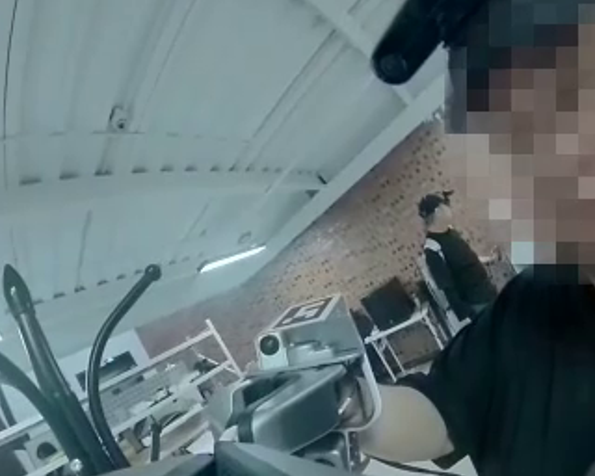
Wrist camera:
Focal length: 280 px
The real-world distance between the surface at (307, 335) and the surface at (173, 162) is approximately 2.03 meters.
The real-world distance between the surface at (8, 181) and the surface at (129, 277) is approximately 1.94 meters.
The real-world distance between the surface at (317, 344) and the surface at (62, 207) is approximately 1.68 meters.
